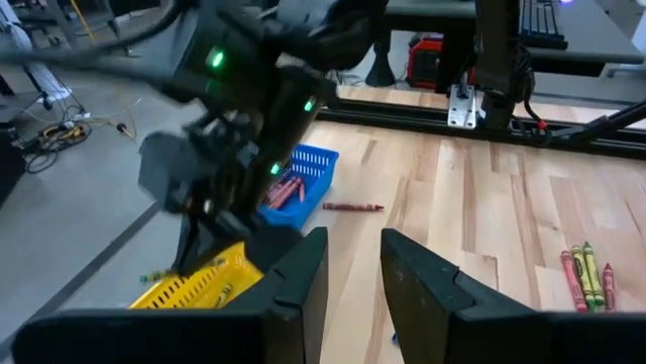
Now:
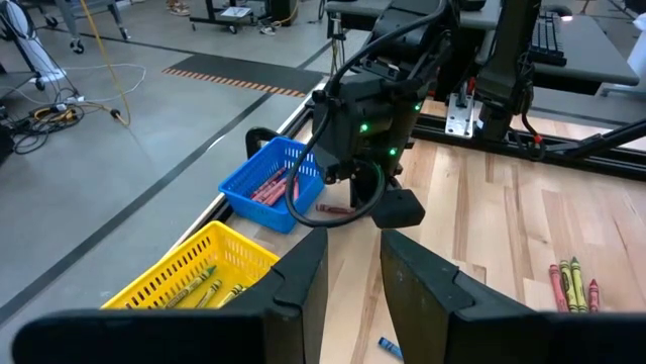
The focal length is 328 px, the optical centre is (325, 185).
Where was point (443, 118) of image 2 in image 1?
[445, 110]
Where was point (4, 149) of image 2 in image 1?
[17, 169]
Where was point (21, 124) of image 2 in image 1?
[32, 144]
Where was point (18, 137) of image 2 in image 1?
[30, 156]
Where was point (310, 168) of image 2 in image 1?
[314, 168]
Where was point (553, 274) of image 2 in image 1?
[565, 260]
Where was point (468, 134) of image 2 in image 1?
[471, 125]
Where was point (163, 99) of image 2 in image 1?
[166, 110]
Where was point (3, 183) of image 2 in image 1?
[18, 202]
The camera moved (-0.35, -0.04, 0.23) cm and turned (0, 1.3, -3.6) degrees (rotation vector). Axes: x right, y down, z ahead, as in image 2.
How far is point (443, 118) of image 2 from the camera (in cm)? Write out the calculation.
In image 1: (445, 110)
Lens distortion: small
With the camera's turn undone = (445, 110) rotated by (0, -1.3, 3.6) degrees = (441, 118)
Shift in x = 441 − 443 = -2 px, too small to triangulate
Estimated depth ≈ 67.7 cm
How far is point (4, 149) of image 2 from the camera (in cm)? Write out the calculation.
In image 1: (17, 169)
Lens distortion: small
With the camera's turn undone = (17, 169) rotated by (0, -1.3, 3.6) degrees = (4, 149)
Shift in x = 4 − 4 = 0 px, too small to triangulate
Estimated depth ≈ 200.6 cm
